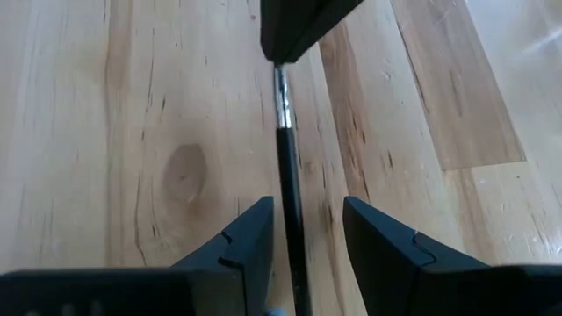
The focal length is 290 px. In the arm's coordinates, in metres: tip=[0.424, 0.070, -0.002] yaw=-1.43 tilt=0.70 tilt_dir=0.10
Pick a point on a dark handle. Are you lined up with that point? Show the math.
Dark handle: pixel (287, 183)
Where the gripper would land if it went straight down: (312, 209)
Error right in the picture: about -0.010 m
Error up in the picture: about 0.005 m
Picture right, in the arm's axes = (cos(yaw), sin(yaw)) = (cos(-1.43), sin(-1.43)) = (0.140, -0.990)
Picture up, in the arm's axes = (-sin(yaw), cos(yaw)) = (0.990, 0.140)
Move = error right * picture right + error up * picture up = -0.010 * (0.140, -0.990) + 0.005 * (0.990, 0.140) = (0.004, 0.011) m
New position = tip + move = (0.424, 0.070) + (0.004, 0.011) = (0.428, 0.081) m
Length of the move = sqrt(0.004^2 + 0.011^2) = 0.012 m
Lined up (within 0.02 m)? 0.012 < 0.02, so yes
